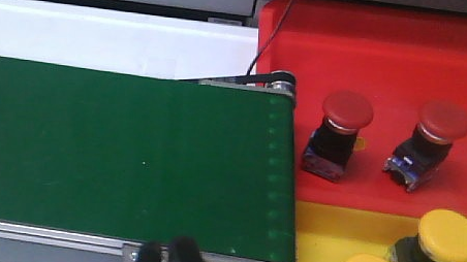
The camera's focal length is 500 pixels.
From where this photo was taken, how far away is the red tray? Roughly is fine. Answer: 0.54 metres
What would you say the width of the red button at <348, 109> is? Roughly is fine. Answer: 0.04 metres
how far away is the red button at <348, 109> from the camera in this shot
Roughly is fine. Answer: 0.39 metres
